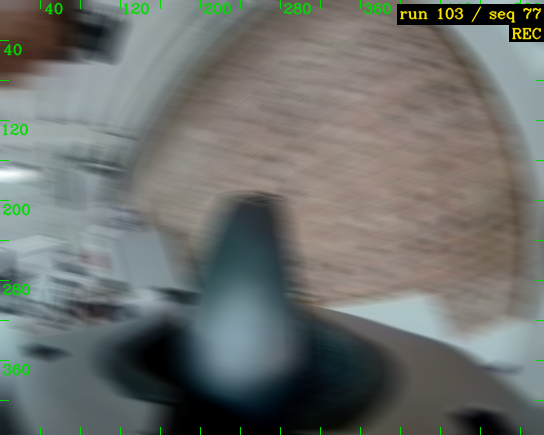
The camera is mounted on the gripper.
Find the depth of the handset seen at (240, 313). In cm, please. 8.2
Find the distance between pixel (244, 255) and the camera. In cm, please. 10.3
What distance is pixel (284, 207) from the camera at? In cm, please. 85.7
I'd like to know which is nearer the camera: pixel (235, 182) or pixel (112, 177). pixel (235, 182)
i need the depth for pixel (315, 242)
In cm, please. 81.1
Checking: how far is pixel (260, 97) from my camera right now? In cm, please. 82.7
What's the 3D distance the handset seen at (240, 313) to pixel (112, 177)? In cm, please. 274.9
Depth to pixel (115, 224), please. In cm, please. 157.5
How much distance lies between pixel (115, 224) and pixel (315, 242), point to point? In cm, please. 225.1
